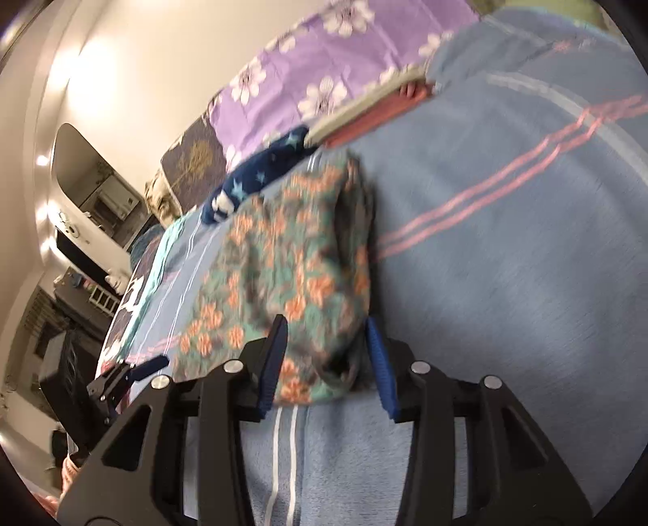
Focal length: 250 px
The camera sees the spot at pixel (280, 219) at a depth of 27 centimetres.
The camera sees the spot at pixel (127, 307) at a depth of 78 centimetres.
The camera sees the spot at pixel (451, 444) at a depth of 4 centimetres.
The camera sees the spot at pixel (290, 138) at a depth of 55 centimetres.
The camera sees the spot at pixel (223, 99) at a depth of 107 centimetres.
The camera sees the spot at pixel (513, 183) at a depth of 12 centimetres.
